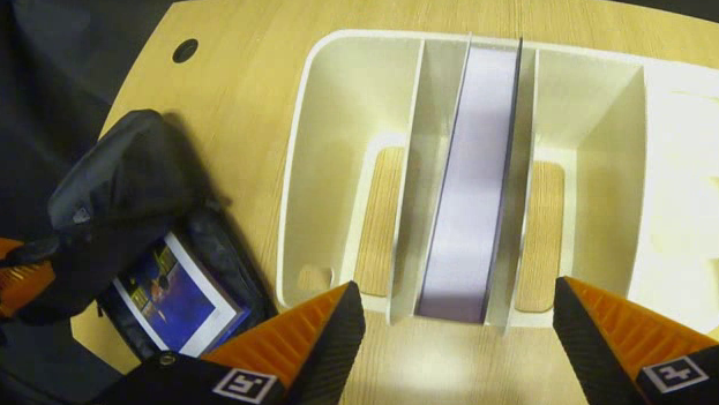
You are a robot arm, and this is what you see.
Q: the depth at point <298, 9>? Reply in plain English.
A: The distance from the camera to point <298, 9> comes out to 0.459 m.
Q: Work out which of point <152, 16> and point <671, 68> is closer to the camera. Reply in plain English.
A: Point <152, 16> and point <671, 68> differ in depth, and the closer of them is point <671, 68>.
Q: From the camera's point of view, how much farther is point <133, 229> than point <687, 205>? Reply in plain English.
A: Seen from the camera, point <133, 229> lies further off than point <687, 205> by about 0.185 m.
Q: Are the camera and point <319, 119> more than 0.2 m apart?
A: Yes
Q: What depth would a depth sensor at the camera report for point <317, 165>? Reply in plain English.
A: In camera coordinates, point <317, 165> has a depth of 0.293 m.
Q: In the actual world, point <152, 16> is how far from point <687, 205>? Reply in plain English.
A: The 3D distance between point <152, 16> and point <687, 205> comes to 0.869 m.
